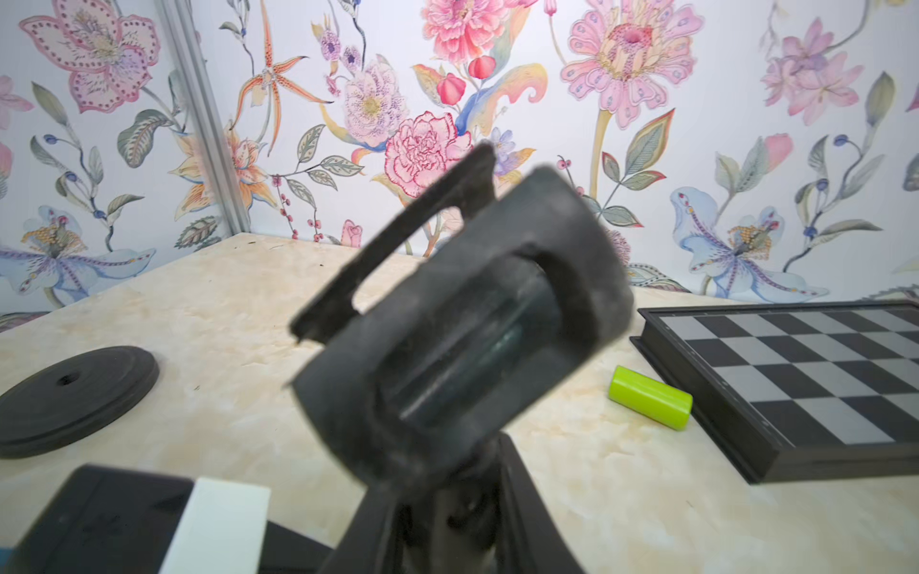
Is the tool tip left of the small green cylinder at (636, 391)? yep
How far does the hand need to go straight ahead to be even with the small green cylinder at (636, 391), in cm? Just the number. 14.7
